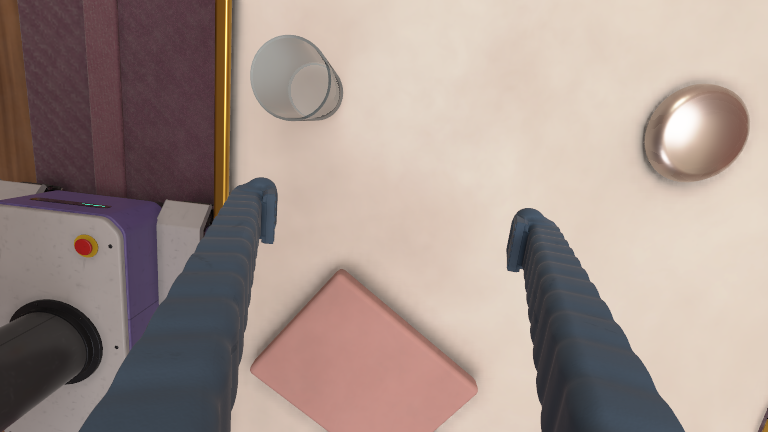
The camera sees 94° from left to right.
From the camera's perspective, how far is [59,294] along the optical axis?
2.422ft

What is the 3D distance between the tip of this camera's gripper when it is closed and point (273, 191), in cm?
9.9

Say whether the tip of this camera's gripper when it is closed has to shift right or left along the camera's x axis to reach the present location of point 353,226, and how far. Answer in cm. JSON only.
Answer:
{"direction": "left", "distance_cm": 4.8}

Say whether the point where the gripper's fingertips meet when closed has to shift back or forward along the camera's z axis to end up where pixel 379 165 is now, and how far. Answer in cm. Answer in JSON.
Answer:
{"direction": "forward", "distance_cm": 15.8}

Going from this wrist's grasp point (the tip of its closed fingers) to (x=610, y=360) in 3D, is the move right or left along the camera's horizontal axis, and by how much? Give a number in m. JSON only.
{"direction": "right", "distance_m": 0.054}

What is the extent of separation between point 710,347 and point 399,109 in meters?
0.543

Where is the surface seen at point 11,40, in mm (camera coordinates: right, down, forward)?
(-897, -423, 868)

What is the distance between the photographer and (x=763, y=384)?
0.514 meters

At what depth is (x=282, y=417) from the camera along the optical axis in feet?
1.810

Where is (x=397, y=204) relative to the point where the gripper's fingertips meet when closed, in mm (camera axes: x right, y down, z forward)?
(10, -19, 169)

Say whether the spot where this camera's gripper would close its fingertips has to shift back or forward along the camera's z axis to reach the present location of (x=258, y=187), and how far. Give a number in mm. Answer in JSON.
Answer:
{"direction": "back", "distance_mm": 29}

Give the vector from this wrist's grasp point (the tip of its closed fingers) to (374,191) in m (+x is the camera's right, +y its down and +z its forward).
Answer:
(-0.020, -0.035, 0.166)

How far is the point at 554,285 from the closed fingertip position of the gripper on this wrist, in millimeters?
166

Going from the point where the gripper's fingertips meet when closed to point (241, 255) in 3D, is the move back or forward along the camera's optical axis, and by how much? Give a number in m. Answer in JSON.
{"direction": "back", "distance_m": 0.155}

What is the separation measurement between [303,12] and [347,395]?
49.9 centimetres

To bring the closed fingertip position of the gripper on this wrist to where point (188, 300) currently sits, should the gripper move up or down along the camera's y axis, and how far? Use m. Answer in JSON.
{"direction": "down", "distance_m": 0.021}

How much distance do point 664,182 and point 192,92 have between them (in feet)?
3.122

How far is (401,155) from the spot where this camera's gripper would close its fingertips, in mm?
174

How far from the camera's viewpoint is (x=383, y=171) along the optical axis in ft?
1.517

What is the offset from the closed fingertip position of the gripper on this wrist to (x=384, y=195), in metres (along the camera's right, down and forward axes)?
(-0.007, -0.030, 0.166)
